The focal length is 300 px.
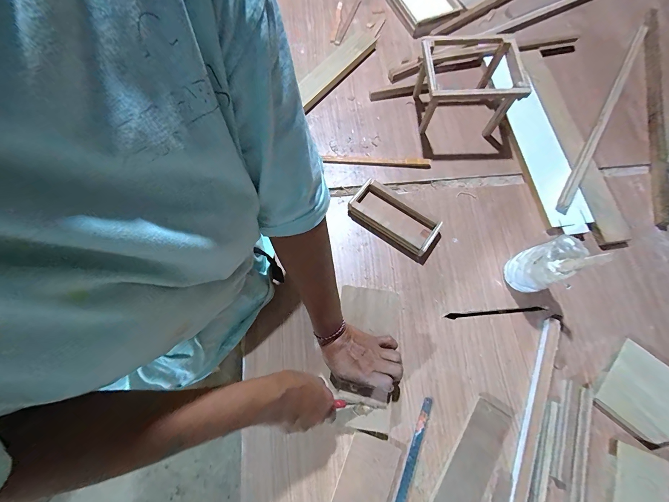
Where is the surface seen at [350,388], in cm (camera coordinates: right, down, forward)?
(2.3, 20.2, 43.8)

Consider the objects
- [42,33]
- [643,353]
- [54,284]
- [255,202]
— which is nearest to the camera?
[42,33]

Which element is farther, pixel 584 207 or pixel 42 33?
pixel 584 207

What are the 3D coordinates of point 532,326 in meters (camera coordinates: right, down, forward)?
(0.329, 0.125, 0.494)

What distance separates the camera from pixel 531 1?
0.759 meters

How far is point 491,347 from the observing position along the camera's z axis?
1.577 feet

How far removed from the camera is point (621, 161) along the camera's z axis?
1.985ft

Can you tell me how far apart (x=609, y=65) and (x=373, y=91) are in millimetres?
502

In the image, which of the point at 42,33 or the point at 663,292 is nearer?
the point at 42,33

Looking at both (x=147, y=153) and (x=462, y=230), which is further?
(x=462, y=230)

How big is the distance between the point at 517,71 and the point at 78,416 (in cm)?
73.3

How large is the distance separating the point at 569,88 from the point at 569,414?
2.160 feet

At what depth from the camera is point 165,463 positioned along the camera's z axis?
1.071m

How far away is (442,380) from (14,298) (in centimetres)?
49.1

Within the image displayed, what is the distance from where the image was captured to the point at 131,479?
105.8cm

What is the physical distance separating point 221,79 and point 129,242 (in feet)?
0.358

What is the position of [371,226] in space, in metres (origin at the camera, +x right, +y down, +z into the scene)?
(0.068, -0.044, 0.542)

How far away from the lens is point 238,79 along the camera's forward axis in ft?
0.604

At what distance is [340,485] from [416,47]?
2.822 feet

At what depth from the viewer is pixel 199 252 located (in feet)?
0.695

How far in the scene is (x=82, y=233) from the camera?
0.147 metres

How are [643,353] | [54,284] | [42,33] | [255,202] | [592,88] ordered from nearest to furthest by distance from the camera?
[42,33] < [54,284] < [255,202] < [643,353] < [592,88]

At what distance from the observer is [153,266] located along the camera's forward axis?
0.620 feet
